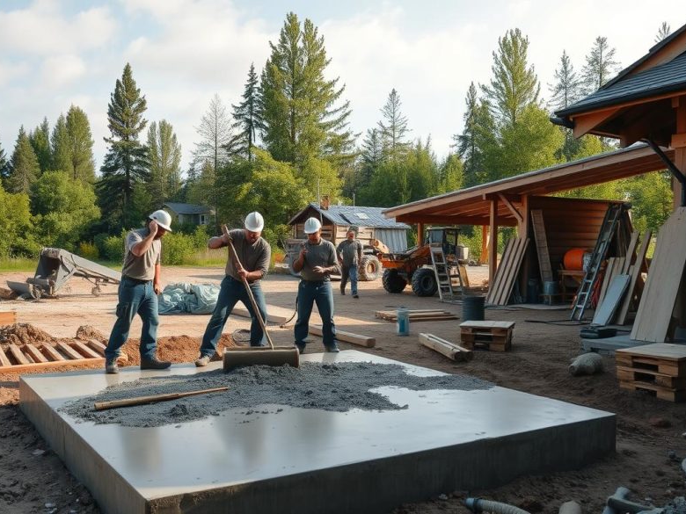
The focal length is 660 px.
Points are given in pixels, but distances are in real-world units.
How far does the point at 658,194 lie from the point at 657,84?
1099 inches

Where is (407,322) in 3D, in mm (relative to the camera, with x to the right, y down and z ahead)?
(1100, 1128, 11364)

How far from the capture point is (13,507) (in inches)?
148

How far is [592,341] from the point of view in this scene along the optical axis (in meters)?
8.37

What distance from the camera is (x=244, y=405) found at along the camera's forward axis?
16.2 feet

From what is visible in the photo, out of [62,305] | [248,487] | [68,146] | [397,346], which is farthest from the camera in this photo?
[68,146]

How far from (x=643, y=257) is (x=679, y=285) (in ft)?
7.88

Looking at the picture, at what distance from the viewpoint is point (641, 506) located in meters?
3.74

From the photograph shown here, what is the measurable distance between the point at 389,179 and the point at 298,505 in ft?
174

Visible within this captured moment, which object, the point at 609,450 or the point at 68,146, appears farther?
the point at 68,146

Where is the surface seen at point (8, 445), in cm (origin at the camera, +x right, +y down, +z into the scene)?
(-261, 147, 500)

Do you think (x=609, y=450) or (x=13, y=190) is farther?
(x=13, y=190)

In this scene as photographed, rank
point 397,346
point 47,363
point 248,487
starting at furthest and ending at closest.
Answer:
1. point 397,346
2. point 47,363
3. point 248,487

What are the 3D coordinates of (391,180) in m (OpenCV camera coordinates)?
(4.07, -6.43, 55.67)

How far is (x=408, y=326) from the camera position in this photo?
11427mm

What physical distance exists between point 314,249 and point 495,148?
129 ft

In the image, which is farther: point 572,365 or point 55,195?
point 55,195

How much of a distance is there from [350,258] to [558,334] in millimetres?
7196

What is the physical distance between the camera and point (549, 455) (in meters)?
4.53

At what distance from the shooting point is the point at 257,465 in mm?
3581

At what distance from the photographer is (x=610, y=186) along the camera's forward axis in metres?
39.4

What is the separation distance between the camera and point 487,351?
9.46 m

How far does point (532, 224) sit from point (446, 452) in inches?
505
